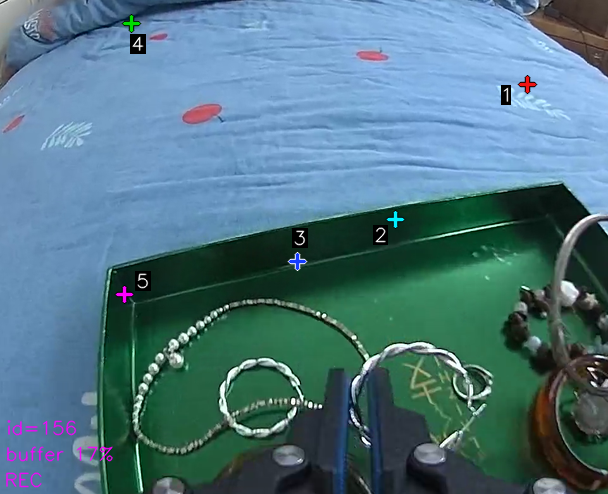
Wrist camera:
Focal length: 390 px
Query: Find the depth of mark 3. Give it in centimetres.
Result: 22.7 centimetres
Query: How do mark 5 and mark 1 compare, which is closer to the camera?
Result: mark 5
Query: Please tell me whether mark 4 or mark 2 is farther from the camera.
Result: mark 4
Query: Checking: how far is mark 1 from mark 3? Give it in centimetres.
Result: 44.6 centimetres
